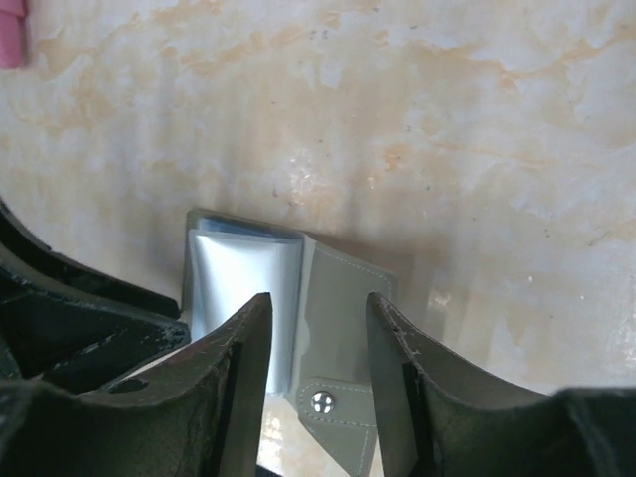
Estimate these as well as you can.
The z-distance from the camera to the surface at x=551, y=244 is 18.9 cm.
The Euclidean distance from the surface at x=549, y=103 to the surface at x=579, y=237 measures 6.0 cm.
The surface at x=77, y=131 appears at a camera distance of 31.2 cm.
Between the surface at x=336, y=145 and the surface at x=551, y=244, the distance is 11.5 cm.
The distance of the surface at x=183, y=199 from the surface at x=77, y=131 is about 10.7 cm.
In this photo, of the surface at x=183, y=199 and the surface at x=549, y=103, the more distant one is the surface at x=183, y=199.
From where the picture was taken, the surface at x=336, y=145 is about 22.8 cm away.
